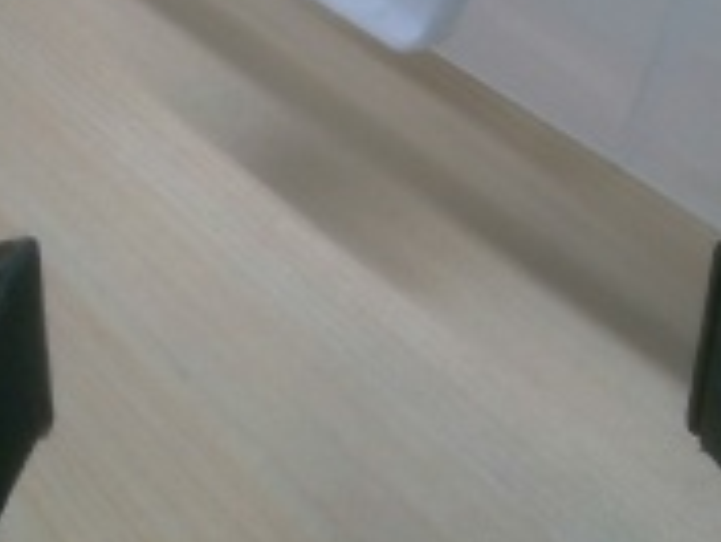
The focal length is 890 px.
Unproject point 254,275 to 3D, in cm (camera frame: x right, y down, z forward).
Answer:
(-2.4, 0.1, 19.9)

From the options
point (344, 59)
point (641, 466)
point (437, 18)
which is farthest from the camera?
point (344, 59)

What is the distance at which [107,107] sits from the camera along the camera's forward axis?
8.79 inches

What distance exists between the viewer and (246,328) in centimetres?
19.3

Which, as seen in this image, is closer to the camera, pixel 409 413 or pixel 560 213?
pixel 409 413

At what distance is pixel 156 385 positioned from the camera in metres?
0.188

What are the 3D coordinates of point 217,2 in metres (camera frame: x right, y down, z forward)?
(-0.040, -0.074, 0.239)

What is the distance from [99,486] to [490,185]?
10.9 cm

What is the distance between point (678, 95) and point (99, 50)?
148 millimetres

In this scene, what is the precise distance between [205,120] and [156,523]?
0.325 feet

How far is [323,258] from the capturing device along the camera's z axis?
0.658 ft

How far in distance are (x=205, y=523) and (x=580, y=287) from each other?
93 millimetres

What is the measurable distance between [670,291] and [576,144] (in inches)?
1.63

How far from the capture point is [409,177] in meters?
0.210

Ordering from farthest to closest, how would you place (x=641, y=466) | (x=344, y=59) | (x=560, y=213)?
(x=344, y=59) → (x=560, y=213) → (x=641, y=466)

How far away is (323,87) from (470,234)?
5.6 cm

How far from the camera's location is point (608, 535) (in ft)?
0.564

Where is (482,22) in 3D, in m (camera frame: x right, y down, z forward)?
(0.031, -0.065, 0.231)

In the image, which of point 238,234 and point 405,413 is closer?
point 405,413

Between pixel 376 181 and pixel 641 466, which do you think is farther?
pixel 376 181

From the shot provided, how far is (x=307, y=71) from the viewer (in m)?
0.226

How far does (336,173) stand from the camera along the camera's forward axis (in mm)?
211

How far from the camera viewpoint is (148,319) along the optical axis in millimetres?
195
